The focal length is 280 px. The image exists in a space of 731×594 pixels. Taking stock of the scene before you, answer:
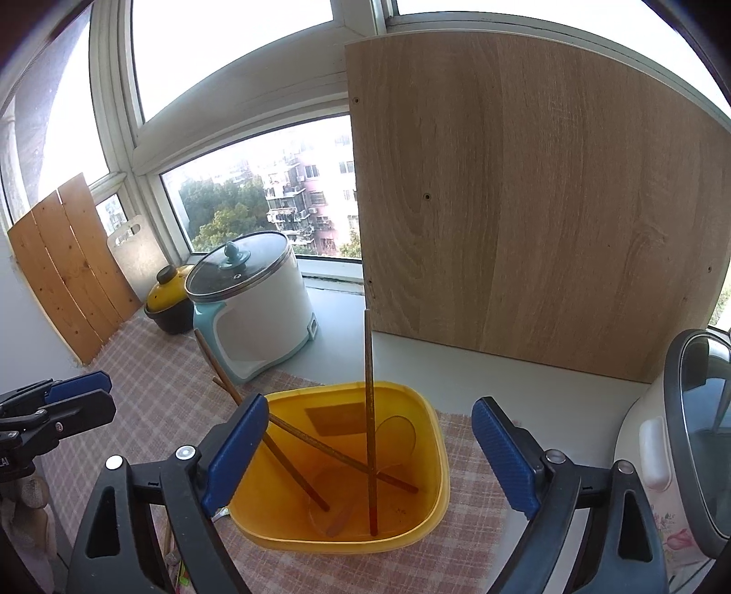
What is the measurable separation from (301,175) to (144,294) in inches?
22.92

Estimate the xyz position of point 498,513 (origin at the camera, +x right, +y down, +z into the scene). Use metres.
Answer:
(0.133, 0.200, 0.212)

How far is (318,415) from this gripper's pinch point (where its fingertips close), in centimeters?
10.8

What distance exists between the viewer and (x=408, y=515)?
231 mm

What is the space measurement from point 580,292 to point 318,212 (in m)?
0.462

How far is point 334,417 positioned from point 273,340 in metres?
0.192

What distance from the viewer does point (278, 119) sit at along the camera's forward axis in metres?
0.351

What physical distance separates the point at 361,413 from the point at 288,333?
0.681ft

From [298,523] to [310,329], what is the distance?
0.282 m

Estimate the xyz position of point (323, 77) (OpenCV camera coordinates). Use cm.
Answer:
(-5.9, -31.6, 26.6)

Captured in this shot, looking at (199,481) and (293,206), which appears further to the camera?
(293,206)

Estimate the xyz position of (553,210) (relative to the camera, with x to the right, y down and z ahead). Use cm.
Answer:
(19.9, -11.5, 23.8)

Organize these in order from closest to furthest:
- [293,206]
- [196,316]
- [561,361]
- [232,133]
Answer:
[196,316], [561,361], [232,133], [293,206]

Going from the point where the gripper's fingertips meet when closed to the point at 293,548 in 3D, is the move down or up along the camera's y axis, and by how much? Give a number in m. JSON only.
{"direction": "down", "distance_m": 0.096}

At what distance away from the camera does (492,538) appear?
0.637ft

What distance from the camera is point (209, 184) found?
0.548 meters

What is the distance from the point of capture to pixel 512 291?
12.22 inches

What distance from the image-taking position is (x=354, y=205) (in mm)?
474

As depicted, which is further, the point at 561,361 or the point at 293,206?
the point at 293,206

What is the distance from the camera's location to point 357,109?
0.262 metres

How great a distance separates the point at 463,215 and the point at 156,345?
623 millimetres

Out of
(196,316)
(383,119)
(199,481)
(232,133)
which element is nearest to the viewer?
(199,481)

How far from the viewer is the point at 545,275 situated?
281mm

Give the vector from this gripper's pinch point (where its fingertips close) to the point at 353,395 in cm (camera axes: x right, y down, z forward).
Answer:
(-1.2, 2.1, 7.5)

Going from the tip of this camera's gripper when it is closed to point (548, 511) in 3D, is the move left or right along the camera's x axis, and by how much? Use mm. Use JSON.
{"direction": "right", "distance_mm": 45}

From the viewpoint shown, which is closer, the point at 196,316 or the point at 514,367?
the point at 196,316

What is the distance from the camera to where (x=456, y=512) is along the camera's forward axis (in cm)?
22.6
